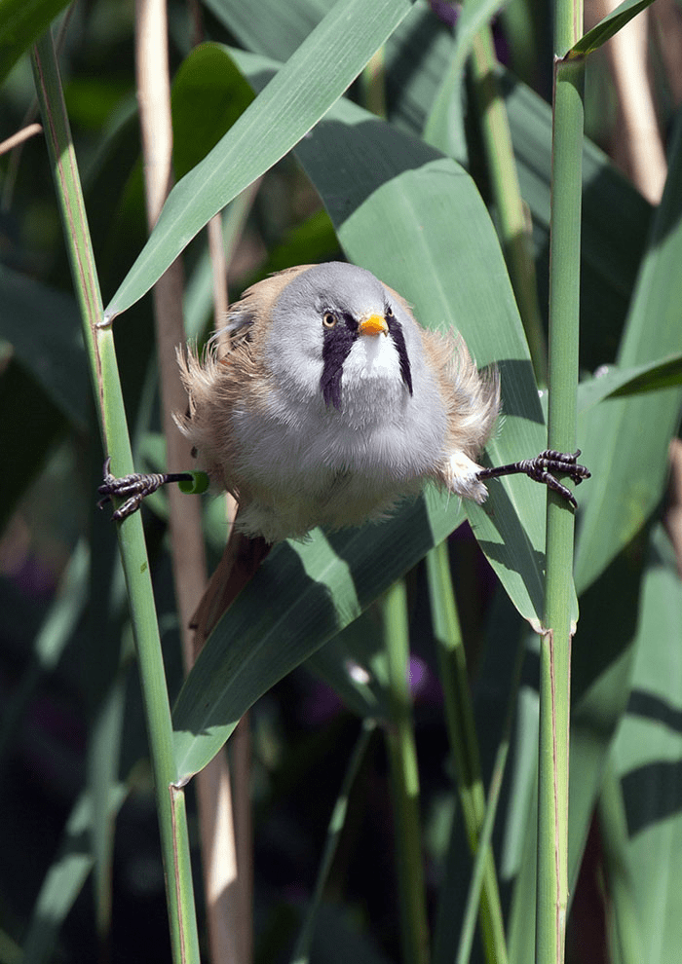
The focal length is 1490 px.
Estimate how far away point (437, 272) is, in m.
0.259
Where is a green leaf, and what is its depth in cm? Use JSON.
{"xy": [296, 617], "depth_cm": 25.2}
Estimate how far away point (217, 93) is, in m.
0.294
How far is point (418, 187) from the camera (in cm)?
26.1
